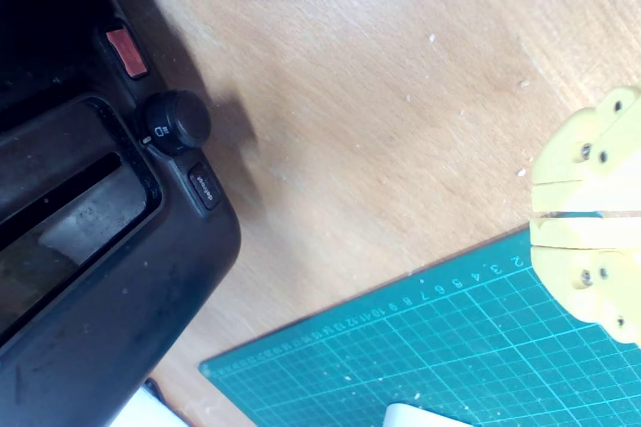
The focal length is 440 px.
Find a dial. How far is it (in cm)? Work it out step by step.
Pixel: (177, 122)
Edges: (143, 132), (207, 111)
Size in the image = √((207 − 143)² + (132 − 111)²) = 67 px
Actual size ≈ 4.1 cm
Depth = focal length × actual size ÷ size in the image = 440 × 4.1 ÷ 67 = 26.9 cm
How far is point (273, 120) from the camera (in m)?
0.307
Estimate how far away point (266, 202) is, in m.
0.351
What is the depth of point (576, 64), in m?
0.218
